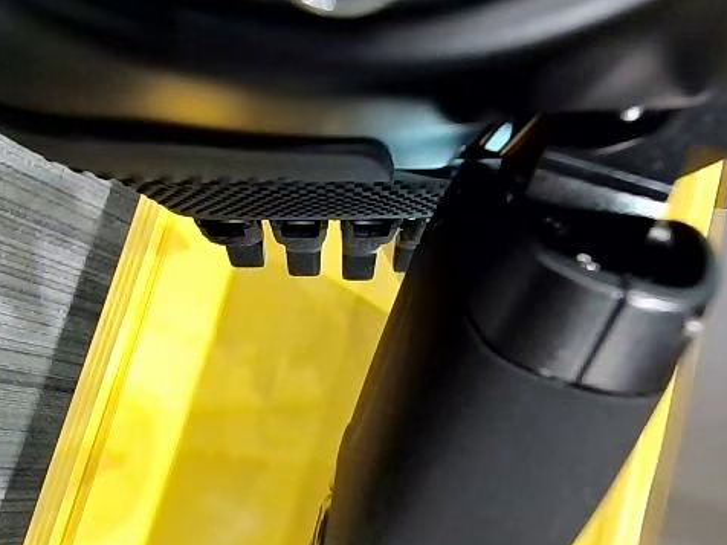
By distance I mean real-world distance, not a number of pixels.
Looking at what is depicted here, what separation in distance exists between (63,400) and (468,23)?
593mm

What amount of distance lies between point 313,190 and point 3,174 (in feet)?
1.689

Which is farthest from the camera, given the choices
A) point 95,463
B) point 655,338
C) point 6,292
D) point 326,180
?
point 6,292

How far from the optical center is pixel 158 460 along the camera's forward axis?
1.338ft

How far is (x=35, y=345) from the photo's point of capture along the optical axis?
0.475 metres

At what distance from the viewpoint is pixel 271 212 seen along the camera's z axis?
9.6cm

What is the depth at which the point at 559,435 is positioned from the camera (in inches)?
1.88

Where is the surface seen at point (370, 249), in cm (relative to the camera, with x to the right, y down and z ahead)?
(0.2, -0.7, 15.1)

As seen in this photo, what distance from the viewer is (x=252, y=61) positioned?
0.046 m

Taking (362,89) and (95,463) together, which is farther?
(95,463)

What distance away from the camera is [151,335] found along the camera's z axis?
0.394m

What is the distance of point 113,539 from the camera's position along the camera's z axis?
0.384m

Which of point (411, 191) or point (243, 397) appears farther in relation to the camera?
point (243, 397)

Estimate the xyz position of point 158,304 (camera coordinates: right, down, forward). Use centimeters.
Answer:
(-18.2, 2.9, 39.8)

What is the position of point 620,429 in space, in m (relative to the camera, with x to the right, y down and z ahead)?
(0.026, 0.016, 0.048)

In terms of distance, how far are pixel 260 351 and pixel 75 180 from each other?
0.280 m

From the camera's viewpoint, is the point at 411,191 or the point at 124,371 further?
the point at 124,371

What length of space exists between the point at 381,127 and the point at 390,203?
0.109ft

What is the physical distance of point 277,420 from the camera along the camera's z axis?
0.420 metres

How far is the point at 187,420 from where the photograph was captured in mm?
423

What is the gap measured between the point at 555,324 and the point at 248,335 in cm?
41.7

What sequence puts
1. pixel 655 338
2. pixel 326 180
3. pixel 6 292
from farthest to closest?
pixel 6 292 → pixel 326 180 → pixel 655 338

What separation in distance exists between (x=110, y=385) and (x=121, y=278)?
9.6 cm
